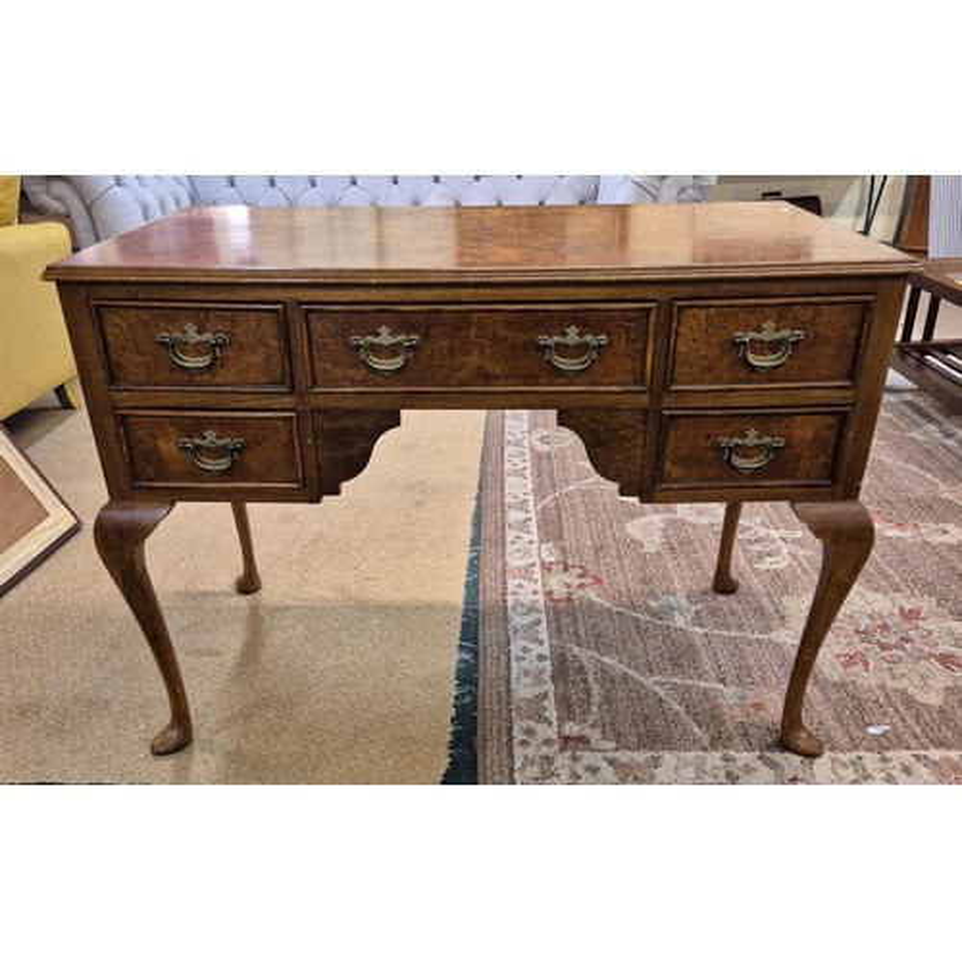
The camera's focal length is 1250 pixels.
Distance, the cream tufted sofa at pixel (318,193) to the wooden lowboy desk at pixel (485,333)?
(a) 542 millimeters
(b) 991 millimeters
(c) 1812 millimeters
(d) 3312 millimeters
(c) 1812 millimeters
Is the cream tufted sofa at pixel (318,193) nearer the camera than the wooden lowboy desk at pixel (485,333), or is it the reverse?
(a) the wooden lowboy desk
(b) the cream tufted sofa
(a) the wooden lowboy desk
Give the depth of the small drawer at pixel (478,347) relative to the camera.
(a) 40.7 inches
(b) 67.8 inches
(b) 67.8 inches
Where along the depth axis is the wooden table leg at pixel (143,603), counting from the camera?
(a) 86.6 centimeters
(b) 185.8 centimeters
(b) 185.8 centimeters
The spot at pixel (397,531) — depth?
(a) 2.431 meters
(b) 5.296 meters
(a) 2.431 meters
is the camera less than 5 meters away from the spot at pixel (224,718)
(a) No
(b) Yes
(b) Yes
